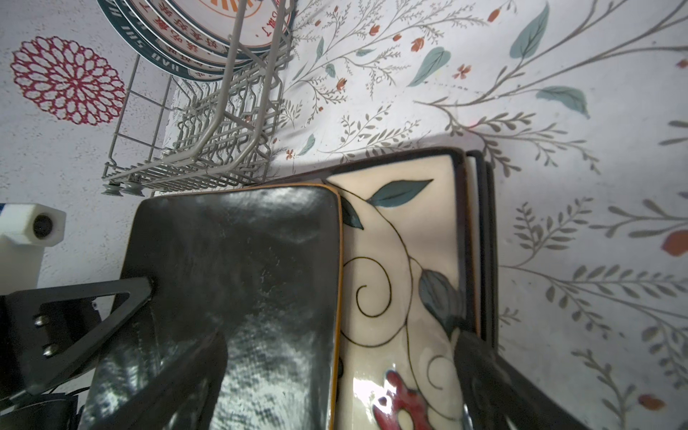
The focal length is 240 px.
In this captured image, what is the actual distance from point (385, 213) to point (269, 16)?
1.024ft

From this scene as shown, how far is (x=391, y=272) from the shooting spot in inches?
5.18

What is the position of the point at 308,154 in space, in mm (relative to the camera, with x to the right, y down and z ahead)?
(-35, -54, 251)

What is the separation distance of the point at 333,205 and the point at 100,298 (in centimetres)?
21.4

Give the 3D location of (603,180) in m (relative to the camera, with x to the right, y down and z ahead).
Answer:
(0.125, -0.013, 0.115)

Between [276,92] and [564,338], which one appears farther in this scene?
[276,92]

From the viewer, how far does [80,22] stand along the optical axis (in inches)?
21.40

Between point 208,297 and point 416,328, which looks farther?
point 208,297

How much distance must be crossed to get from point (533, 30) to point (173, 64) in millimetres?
393

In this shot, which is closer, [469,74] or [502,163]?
[502,163]

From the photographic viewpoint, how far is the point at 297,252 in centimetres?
15.3

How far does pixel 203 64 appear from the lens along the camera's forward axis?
30.9 cm

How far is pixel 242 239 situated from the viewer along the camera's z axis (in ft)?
0.570

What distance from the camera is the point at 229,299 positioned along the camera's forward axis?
0.168 meters

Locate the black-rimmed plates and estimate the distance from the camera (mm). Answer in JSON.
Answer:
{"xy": [482, 238], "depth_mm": 111}

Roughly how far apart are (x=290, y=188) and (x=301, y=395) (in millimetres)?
115

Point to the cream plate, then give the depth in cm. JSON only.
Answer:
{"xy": [391, 261], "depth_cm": 13.3}

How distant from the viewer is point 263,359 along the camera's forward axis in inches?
5.80

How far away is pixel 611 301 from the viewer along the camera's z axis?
106 millimetres
